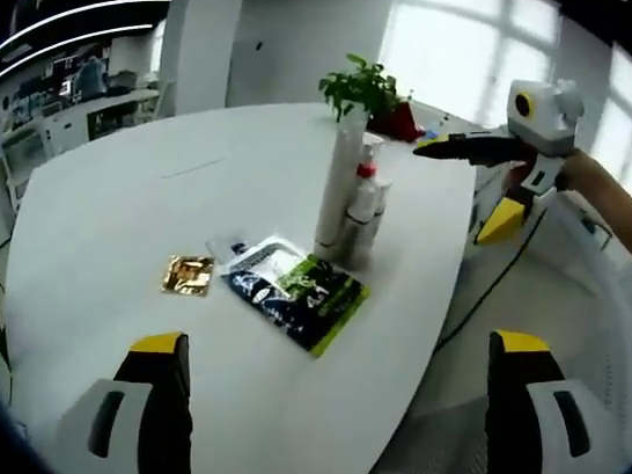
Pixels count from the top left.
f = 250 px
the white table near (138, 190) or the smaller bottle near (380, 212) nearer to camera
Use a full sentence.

Measured from the camera, the closer of the white table near (138, 190) and the smaller bottle near (380, 212) is the smaller bottle.

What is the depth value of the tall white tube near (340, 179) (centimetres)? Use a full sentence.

In camera coordinates, the tall white tube near (340, 179) has a depth of 26.2 cm.

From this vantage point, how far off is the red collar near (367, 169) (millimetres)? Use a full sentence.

The camera is separated from the red collar near (367, 169) by 293 mm.

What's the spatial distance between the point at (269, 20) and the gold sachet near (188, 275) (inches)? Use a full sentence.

The Euclidean distance from the point at (269, 20) to the gold sachet near (188, 275) measures 142.6 in.

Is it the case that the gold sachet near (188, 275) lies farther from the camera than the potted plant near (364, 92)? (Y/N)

N.

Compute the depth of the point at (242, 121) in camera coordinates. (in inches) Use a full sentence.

The camera sees the point at (242, 121) at a depth of 34.9 in.

